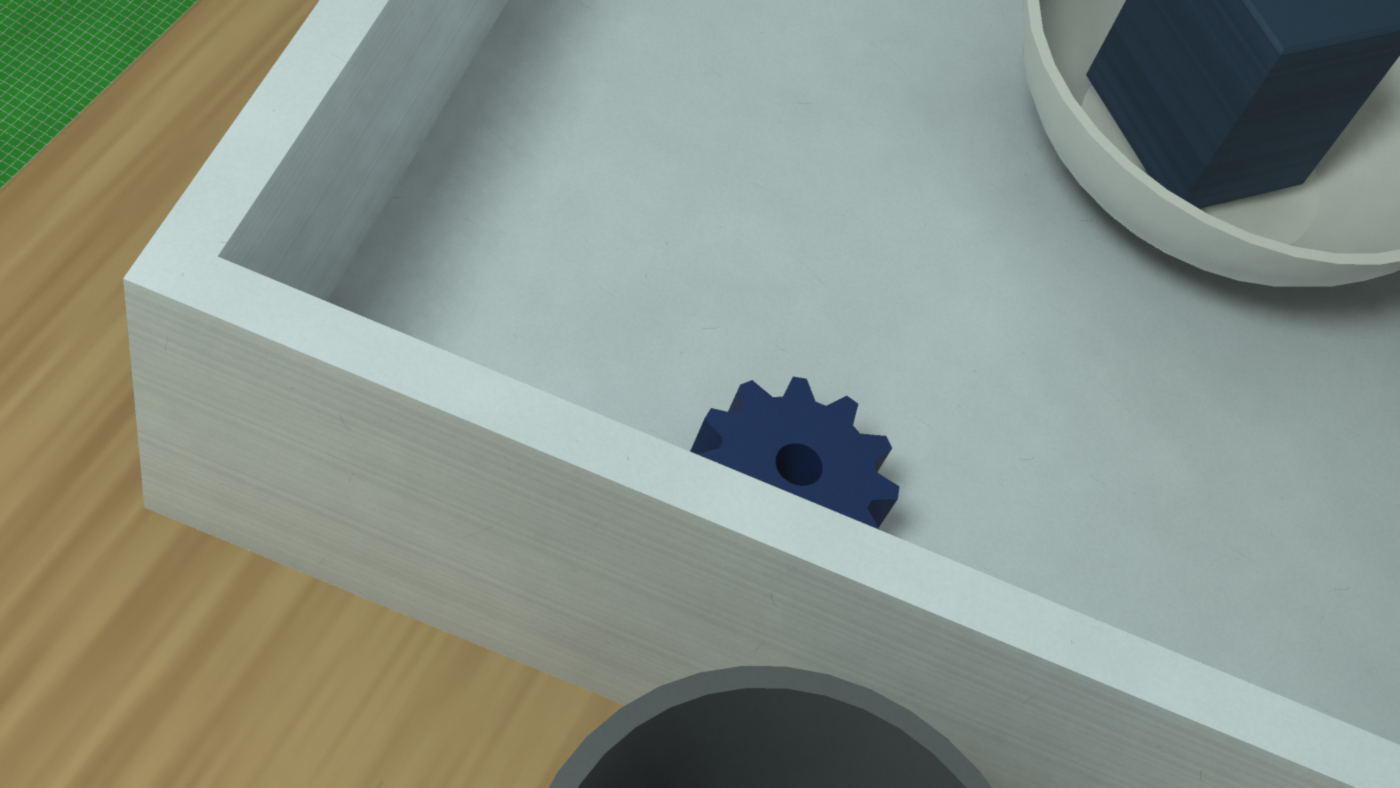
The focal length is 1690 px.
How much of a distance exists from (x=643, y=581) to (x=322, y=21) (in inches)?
4.53

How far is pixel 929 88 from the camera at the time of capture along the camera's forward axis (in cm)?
43.2

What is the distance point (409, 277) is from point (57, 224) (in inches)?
2.90

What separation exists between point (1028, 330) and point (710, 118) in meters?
0.09

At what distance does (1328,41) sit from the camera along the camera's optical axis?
0.38 meters

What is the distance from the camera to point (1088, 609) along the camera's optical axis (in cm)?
35.8

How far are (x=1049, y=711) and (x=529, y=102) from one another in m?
0.20

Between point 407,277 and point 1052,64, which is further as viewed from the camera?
point 1052,64

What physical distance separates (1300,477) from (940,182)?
0.360 feet

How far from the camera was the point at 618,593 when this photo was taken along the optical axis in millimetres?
292

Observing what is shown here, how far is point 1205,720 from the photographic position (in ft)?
0.87

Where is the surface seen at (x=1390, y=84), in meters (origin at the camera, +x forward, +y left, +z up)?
(0.440, -0.180, 0.081)

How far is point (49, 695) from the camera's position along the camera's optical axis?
302 mm

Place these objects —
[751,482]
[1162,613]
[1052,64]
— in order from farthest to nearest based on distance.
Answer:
[1052,64], [1162,613], [751,482]

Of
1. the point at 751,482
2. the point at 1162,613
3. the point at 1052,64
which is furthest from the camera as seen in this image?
the point at 1052,64

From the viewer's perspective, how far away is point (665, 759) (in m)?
0.22

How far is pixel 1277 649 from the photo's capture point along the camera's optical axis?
0.36m

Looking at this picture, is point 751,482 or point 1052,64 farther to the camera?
point 1052,64

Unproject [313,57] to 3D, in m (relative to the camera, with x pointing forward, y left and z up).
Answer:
(0.297, 0.068, 0.059)

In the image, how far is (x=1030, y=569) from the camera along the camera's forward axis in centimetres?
36.0

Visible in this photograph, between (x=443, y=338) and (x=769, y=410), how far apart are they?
0.237 feet

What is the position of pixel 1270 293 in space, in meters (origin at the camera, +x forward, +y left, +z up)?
(0.420, -0.142, 0.025)
